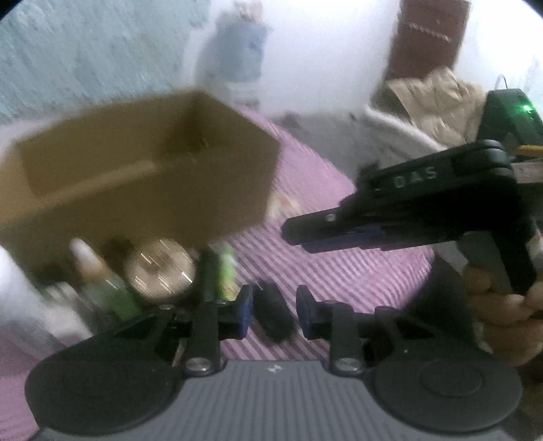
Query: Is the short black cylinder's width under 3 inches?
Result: Yes.
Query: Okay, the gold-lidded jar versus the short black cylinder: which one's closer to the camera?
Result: the gold-lidded jar
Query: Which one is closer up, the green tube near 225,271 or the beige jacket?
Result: It looks like the green tube is nearer.
